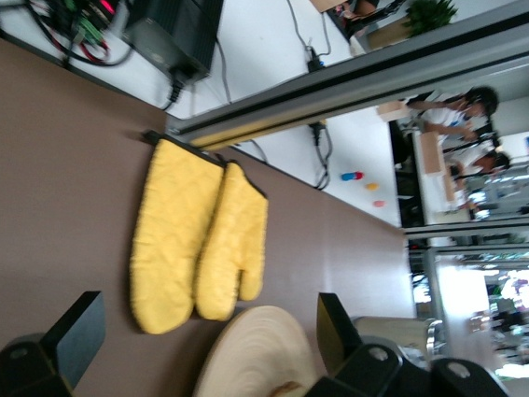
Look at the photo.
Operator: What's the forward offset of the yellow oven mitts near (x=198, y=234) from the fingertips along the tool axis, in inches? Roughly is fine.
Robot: 12 inches.
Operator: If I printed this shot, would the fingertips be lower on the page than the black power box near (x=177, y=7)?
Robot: Yes.
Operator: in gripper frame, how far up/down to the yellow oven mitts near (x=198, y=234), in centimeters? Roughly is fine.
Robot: Down: 4 centimeters.
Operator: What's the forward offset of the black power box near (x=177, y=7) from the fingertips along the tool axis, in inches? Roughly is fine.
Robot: 13 inches.
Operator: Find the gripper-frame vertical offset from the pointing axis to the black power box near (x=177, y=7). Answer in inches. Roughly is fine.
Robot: Up: 10 inches.
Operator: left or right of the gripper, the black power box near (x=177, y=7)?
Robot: Left.
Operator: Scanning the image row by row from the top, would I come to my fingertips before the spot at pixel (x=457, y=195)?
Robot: No.
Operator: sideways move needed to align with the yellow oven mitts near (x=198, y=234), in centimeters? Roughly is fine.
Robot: Left: 4 centimeters.
